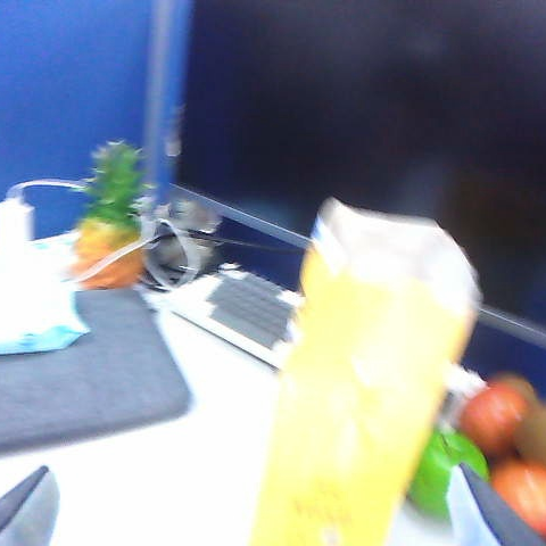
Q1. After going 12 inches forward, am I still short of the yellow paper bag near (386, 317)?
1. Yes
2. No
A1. 2

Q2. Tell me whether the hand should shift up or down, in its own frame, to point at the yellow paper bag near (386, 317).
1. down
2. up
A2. 1

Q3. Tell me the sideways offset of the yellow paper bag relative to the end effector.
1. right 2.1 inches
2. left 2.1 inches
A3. 1

